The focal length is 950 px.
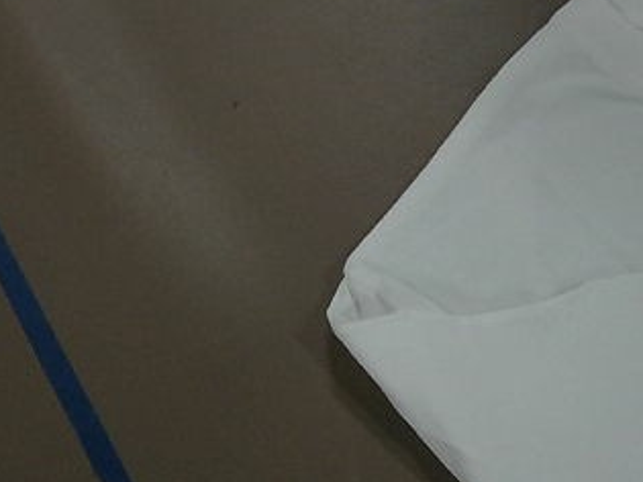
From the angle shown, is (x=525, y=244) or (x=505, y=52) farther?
(x=505, y=52)

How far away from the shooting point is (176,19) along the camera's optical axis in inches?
18.01

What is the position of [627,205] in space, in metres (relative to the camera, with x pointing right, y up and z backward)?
(0.129, 0.015, -0.392)

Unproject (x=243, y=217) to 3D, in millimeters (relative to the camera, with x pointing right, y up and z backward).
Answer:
(-33, 10, -408)

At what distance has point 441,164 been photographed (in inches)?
16.11

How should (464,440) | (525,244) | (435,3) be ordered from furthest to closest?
(435,3) > (525,244) > (464,440)

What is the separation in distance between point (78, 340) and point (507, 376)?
0.564 ft

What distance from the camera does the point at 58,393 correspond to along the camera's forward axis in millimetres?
382

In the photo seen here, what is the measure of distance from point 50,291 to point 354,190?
0.437 ft

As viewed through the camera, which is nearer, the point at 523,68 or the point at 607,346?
the point at 607,346

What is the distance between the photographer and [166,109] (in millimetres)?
436

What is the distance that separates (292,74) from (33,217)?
13.0cm

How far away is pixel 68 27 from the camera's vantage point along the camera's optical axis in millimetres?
461

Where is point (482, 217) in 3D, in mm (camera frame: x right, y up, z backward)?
(68, 10, -396)

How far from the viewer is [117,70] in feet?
1.467

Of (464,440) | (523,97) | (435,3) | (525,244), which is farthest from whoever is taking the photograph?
(435,3)

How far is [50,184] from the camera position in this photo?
424 mm

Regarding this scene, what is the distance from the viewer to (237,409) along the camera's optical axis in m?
0.372

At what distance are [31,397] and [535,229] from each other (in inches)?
8.40

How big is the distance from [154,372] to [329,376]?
7.0 centimetres

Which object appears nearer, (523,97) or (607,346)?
(607,346)

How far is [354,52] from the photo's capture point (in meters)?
0.440

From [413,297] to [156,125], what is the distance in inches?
5.63
